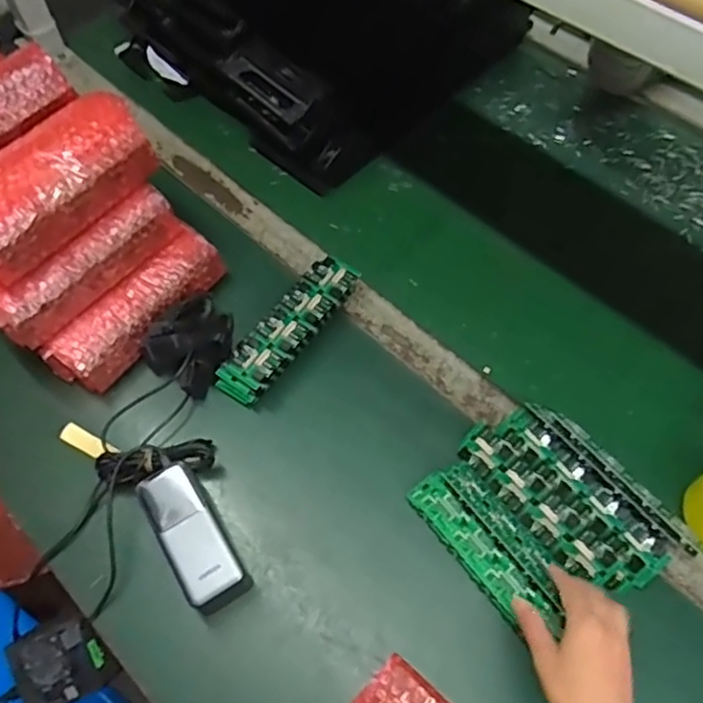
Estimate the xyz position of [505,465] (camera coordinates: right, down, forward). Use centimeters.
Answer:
(15.2, 11.3, 63.4)

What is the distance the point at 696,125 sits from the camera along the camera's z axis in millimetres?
899

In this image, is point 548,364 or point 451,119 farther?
point 451,119

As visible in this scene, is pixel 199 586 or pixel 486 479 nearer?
pixel 199 586

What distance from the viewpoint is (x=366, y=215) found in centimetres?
83.1

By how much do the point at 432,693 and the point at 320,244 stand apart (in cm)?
51.0

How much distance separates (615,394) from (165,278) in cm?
51.4

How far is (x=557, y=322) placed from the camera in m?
0.751

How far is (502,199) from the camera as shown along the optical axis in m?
0.848

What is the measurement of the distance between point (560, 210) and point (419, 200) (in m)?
0.181

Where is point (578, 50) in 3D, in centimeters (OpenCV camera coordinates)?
(34.2, -45.4, 96.8)

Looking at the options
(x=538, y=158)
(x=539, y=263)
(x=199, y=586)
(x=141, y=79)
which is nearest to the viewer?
(x=199, y=586)

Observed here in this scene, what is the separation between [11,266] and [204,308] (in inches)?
7.81

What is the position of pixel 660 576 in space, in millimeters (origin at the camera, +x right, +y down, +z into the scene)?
(281, 205, 586)

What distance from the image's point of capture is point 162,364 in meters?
0.679

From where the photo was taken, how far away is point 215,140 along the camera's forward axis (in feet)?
3.038

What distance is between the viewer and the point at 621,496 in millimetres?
606

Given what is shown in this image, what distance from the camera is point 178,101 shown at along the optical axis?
3.104 ft

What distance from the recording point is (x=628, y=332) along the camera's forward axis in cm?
74.2

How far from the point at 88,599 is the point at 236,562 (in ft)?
0.512

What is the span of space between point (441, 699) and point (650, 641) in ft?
0.648

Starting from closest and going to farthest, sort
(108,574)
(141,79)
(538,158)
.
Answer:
(108,574) < (538,158) < (141,79)

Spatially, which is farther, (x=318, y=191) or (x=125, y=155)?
(x=318, y=191)
